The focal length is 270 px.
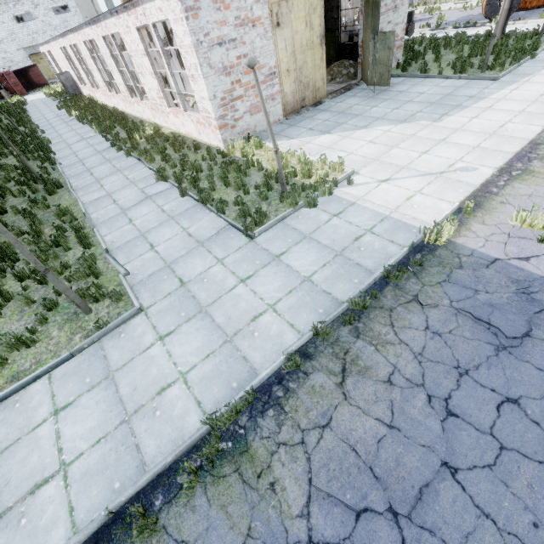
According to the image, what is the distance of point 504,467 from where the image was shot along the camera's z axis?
10.4 ft

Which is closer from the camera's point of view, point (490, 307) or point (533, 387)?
point (533, 387)

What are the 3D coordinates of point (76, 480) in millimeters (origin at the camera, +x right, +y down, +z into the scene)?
(-2795, 2977, 3881)

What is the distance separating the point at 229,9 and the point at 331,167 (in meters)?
6.72

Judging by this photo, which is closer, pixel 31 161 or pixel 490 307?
pixel 490 307

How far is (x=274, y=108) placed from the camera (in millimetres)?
12242

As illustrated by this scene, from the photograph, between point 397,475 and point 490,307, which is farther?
point 490,307

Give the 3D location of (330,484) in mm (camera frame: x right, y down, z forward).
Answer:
(702, 2557, 3279)

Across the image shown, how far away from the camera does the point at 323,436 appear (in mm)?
3699

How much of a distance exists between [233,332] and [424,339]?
3.27 meters

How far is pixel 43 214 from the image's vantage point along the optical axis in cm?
1042

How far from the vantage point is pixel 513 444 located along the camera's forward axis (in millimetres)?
3277

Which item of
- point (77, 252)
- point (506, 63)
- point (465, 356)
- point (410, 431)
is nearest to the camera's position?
point (410, 431)

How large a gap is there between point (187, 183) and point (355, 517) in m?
9.61

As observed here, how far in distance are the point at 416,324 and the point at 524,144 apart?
286 inches

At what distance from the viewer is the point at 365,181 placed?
788cm

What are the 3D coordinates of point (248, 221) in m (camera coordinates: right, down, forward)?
(-0.65, -1.41, 7.57)

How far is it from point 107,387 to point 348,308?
14.8ft

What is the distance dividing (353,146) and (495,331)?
298 inches

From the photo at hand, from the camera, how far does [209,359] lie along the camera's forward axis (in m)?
4.83

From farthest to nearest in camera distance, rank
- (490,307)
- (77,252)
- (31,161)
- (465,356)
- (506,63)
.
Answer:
(31,161), (506,63), (77,252), (490,307), (465,356)

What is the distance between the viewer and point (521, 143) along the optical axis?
306 inches

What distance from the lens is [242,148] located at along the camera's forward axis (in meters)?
10.3
